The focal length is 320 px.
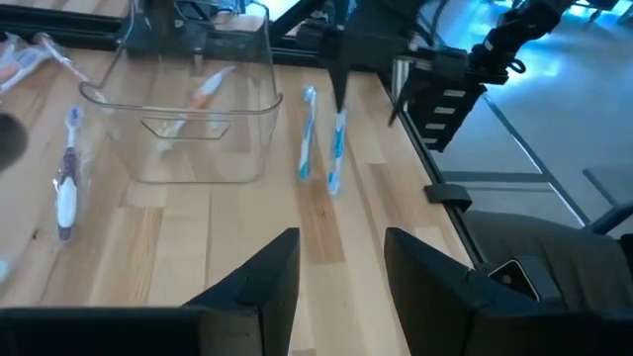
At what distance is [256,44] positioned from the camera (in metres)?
0.51

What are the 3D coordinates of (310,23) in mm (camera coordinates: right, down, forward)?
(-9, -171, 345)

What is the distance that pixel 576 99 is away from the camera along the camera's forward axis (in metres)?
2.59

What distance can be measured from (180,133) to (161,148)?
0.03m

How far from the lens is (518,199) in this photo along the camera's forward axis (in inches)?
65.10

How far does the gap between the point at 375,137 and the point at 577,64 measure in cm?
377.4

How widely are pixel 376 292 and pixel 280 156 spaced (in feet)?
0.64

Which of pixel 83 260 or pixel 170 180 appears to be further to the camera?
pixel 170 180

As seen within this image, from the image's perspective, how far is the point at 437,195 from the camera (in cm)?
39.1

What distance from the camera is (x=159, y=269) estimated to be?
27.9cm

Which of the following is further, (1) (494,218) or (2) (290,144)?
(1) (494,218)

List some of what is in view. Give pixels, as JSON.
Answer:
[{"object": "clear plastic bin", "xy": [193, 118]}]

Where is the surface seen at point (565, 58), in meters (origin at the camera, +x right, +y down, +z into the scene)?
(2.457, -1.219, 3.157)

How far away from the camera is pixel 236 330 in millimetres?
42

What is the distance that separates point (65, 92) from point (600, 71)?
13.793ft

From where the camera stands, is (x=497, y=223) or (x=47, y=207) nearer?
(x=47, y=207)

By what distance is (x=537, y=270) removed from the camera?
285mm

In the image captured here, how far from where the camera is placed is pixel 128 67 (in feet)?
1.21
